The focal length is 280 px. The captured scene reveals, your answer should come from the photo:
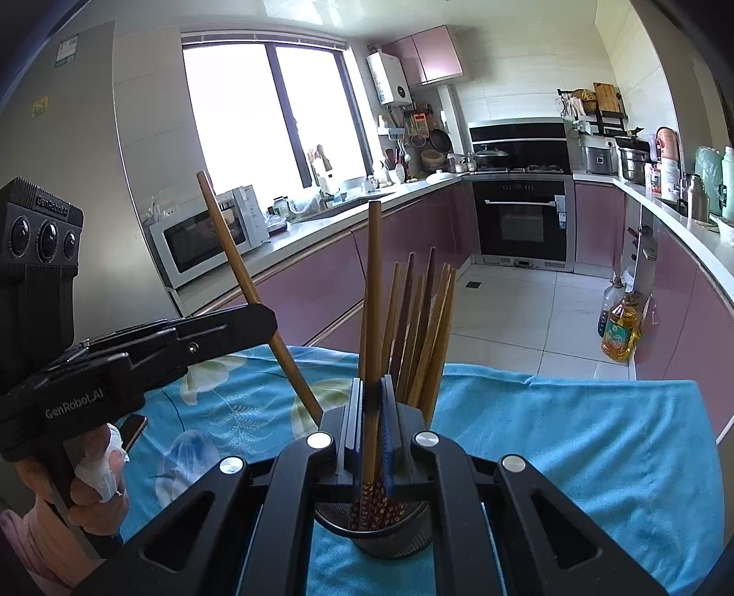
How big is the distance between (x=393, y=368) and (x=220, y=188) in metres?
1.538

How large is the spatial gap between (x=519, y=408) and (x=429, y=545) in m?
0.176

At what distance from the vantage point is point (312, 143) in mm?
1732

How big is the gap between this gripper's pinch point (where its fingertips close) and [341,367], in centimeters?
27.8

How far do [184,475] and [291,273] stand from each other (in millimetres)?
770

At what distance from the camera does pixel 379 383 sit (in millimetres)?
113

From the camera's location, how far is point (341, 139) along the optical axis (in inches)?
76.73

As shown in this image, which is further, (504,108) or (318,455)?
(504,108)

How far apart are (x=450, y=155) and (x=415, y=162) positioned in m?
0.349

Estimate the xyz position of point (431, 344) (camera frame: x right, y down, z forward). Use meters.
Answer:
(0.038, 0.016, 0.167)

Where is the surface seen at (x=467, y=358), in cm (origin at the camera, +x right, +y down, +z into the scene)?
(52.2, 21.5, 141.4)

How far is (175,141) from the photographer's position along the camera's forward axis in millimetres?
910

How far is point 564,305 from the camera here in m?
1.533

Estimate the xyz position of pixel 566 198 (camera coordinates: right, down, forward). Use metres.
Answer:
(1.431, -0.863, 1.535)

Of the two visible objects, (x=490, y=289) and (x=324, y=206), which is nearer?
(x=324, y=206)

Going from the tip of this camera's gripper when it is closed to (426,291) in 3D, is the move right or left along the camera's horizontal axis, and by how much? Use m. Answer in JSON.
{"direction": "right", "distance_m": 0.036}

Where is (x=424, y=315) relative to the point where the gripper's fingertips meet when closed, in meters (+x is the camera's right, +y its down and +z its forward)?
(0.034, -0.038, 0.046)

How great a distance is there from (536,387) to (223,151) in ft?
5.585

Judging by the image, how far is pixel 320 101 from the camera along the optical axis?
168.4cm

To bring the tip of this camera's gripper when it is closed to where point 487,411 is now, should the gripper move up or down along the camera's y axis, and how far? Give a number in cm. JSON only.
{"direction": "down", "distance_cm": 6.8}

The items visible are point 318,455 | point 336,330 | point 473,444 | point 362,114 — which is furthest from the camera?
point 362,114

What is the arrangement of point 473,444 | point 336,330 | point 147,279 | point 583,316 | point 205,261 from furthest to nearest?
point 583,316 > point 336,330 > point 205,261 > point 147,279 > point 473,444

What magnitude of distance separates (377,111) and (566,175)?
1601 millimetres

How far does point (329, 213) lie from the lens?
153.2 centimetres

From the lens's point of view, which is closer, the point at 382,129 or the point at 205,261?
the point at 205,261

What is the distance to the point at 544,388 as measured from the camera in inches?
10.87

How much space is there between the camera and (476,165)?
2.094m
